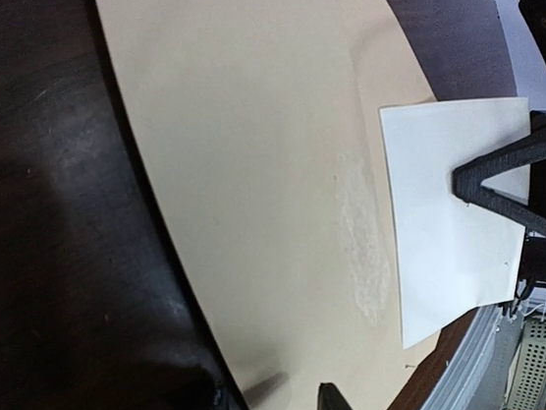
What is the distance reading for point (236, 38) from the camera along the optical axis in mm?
92

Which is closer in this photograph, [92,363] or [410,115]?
[92,363]

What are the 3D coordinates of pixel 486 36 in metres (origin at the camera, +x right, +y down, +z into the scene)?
(0.247, -0.199, 0.298)

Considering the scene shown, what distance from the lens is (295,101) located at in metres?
0.11

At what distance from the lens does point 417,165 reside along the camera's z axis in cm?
15.0

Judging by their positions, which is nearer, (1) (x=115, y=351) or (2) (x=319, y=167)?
(1) (x=115, y=351)

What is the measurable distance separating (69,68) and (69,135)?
16 millimetres

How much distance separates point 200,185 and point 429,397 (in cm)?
23.7

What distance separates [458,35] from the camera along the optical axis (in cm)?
22.4

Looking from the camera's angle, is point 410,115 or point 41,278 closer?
point 41,278

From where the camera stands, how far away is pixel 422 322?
16.9cm

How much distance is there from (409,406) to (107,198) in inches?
8.67

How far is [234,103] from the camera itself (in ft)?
0.30

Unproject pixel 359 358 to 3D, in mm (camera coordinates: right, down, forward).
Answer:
(40, 69, 136)

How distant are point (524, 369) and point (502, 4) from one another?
0.73 metres

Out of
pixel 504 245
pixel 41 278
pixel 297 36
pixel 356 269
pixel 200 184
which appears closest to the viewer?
pixel 41 278

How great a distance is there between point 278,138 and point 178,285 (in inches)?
2.11

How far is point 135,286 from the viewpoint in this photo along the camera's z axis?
0.248 ft

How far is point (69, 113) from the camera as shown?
64mm

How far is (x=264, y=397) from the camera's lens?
0.10 meters

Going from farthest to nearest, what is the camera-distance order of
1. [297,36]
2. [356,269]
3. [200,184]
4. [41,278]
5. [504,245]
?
[504,245] → [356,269] → [297,36] → [200,184] → [41,278]

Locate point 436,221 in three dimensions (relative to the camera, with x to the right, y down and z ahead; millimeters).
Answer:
(86, 8, 159)

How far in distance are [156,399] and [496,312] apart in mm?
394
